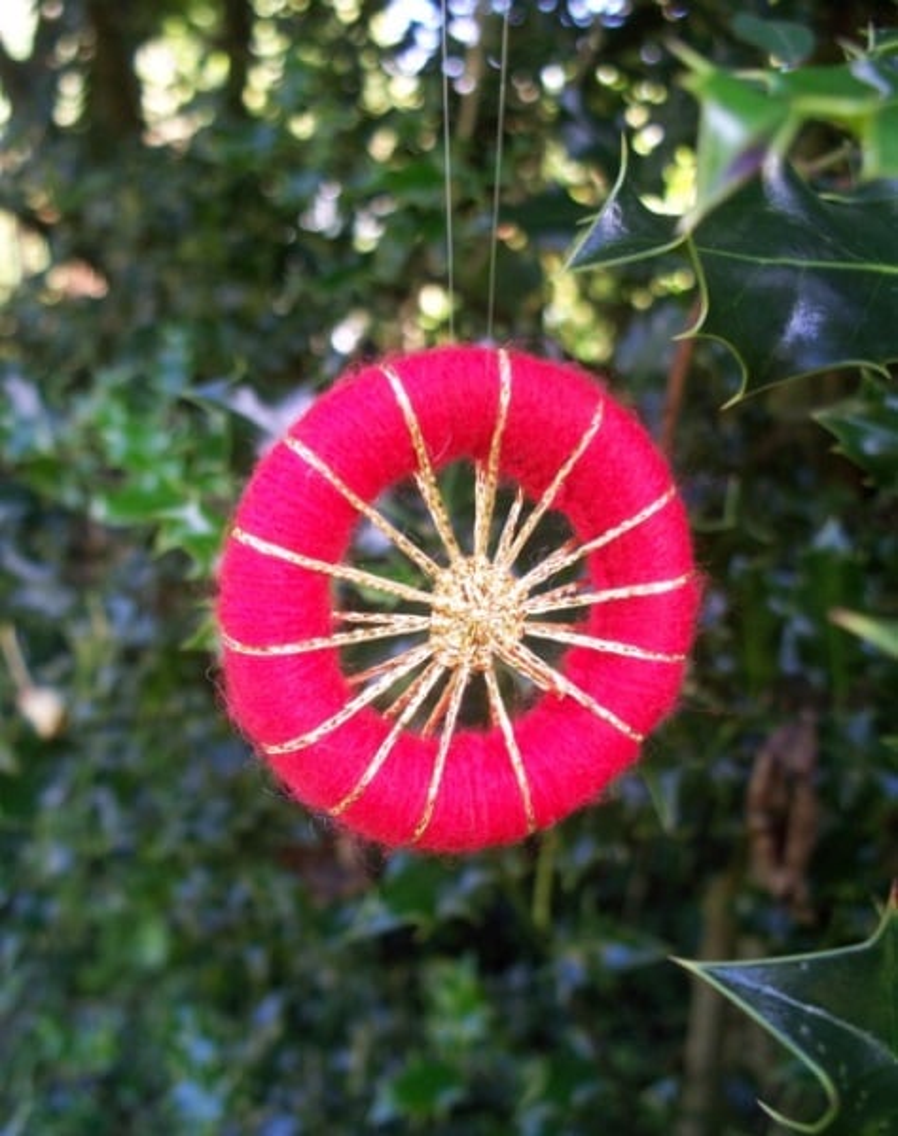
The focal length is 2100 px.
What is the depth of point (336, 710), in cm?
23.9
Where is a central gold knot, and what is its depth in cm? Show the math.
Pixel: (474, 612)
Endpoints: (455, 665), (489, 561)
Apparent size = sqrt((489 - 455)^2 + (665 - 561)^2) = 109 px
Actual size: about 1.3 cm
Depth = focal length * actual size / apparent size = 2100 * 1.3 / 109 = 25.0 cm
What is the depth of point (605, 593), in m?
0.244
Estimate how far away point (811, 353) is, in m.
0.251
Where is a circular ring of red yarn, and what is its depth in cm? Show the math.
Pixel: (328, 536)
Endpoints: (366, 835), (540, 362)
Apparent size = sqrt((540 - 366)^2 + (835 - 362)^2) = 504 px
Actual size: about 5.8 cm
Depth = focal length * actual size / apparent size = 2100 * 5.8 / 504 = 24.2 cm
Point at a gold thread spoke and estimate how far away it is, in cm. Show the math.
Pixel: (493, 461)
Endpoints: (476, 555), (506, 353)
Apparent size = sqrt((506 - 476)^2 + (555 - 353)^2) = 204 px
Actual size: about 2.4 cm
Depth = focal length * actual size / apparent size = 2100 * 2.4 / 204 = 24.7 cm
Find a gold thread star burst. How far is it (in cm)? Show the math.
Pixel: (463, 608)
Endpoints: (330, 809), (603, 404)
Apparent size = sqrt((603 - 330)^2 + (809 - 404)^2) = 488 px
Actual size: about 5.8 cm
Depth = focal length * actual size / apparent size = 2100 * 5.8 / 488 = 25.0 cm
